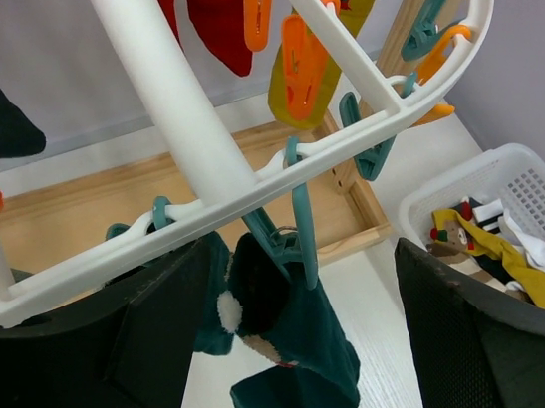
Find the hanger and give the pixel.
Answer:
[182, 108]

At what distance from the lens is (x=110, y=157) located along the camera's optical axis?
638mm

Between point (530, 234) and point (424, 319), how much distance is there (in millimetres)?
621

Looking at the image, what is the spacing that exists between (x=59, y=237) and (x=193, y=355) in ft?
0.845

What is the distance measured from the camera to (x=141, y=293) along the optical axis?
0.096 m

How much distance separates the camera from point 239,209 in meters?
0.137

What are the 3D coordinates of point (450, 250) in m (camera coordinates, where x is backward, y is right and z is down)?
(-0.570, 0.269, 0.070)

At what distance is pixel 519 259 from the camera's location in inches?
21.86

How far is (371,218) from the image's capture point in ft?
1.908

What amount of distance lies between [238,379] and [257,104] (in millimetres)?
449

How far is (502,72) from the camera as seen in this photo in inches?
25.19

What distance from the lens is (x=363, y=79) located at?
0.159 m

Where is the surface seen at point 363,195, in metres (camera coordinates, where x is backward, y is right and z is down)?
(-0.585, 0.138, -0.013)

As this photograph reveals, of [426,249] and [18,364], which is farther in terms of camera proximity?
[426,249]

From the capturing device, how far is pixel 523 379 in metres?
0.059

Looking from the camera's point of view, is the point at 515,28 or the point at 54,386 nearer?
the point at 54,386

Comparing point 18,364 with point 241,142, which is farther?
point 241,142

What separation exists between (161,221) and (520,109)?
2.303ft
